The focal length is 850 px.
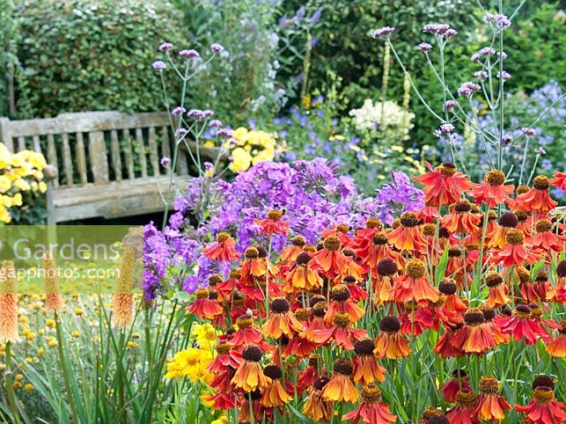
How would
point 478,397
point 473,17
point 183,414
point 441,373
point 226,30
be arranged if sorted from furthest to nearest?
point 473,17, point 226,30, point 183,414, point 441,373, point 478,397

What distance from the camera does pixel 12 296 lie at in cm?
183

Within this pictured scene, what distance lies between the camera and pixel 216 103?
6204 millimetres

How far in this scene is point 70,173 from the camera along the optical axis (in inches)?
228

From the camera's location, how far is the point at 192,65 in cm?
612

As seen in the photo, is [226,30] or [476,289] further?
[226,30]

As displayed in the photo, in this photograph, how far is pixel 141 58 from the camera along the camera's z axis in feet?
20.1

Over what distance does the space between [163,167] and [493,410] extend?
5.23m

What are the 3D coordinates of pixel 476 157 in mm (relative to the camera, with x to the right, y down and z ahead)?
(1320, -369, 5770)

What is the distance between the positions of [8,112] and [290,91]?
215cm

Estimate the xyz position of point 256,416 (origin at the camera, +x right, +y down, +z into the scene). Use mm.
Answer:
(-47, 367, 1517)

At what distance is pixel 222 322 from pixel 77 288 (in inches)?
80.2

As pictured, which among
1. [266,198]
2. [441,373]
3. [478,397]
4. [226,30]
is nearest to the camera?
[478,397]

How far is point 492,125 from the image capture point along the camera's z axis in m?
6.05

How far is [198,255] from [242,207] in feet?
0.77

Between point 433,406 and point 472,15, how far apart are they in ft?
21.0

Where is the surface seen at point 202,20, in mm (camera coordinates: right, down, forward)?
(-611, -1444, 6387)

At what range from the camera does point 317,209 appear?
2.69 m

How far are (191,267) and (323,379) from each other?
1.59m

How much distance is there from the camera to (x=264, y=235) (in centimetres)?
256

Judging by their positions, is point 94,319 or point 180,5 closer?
point 94,319

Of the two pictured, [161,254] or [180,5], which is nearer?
[161,254]

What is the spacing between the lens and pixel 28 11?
19.8ft
